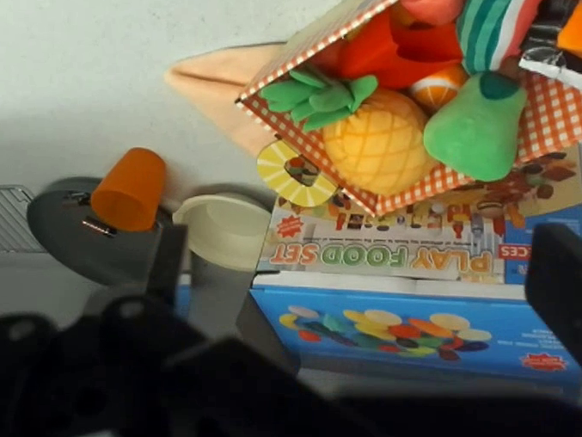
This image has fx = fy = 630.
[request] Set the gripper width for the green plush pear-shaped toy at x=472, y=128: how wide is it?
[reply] Roughly 5.8 cm.
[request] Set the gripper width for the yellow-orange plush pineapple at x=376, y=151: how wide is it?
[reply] roughly 8.4 cm
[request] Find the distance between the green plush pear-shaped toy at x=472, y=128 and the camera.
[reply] Roughly 46.8 cm.
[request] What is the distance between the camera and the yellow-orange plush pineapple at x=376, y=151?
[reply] Looks like 50.9 cm.
